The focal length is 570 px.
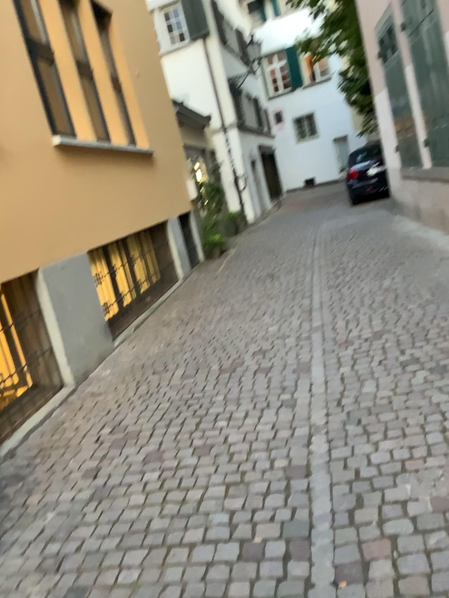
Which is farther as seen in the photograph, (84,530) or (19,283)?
(19,283)

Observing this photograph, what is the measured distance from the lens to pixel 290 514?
239 centimetres

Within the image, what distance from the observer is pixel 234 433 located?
321 cm

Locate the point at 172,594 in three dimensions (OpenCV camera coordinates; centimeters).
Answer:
(-18, 104, 206)

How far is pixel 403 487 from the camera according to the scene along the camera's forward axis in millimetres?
2368

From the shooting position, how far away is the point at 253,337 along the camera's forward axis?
16.3 feet

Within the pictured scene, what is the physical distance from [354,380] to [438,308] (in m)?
1.40

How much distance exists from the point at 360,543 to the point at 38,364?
3079 mm

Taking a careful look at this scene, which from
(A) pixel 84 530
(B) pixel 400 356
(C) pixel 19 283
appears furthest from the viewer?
(C) pixel 19 283

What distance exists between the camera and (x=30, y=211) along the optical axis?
176 inches

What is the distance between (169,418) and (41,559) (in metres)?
1.31

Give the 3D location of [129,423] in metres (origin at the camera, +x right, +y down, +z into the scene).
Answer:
(-0.60, 0.79, 3.65)

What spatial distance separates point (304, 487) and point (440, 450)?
63 centimetres

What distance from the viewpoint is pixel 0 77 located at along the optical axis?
4.44m

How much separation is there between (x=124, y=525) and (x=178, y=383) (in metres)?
1.71

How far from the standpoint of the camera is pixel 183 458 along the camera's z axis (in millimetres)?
3049

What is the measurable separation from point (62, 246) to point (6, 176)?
81cm

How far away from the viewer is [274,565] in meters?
2.11

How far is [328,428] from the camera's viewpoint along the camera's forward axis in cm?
304

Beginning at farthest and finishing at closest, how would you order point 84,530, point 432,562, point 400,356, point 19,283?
point 19,283
point 400,356
point 84,530
point 432,562

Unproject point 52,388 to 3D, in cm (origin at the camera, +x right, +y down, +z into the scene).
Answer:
(-137, 71, 455)

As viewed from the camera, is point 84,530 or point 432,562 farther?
point 84,530
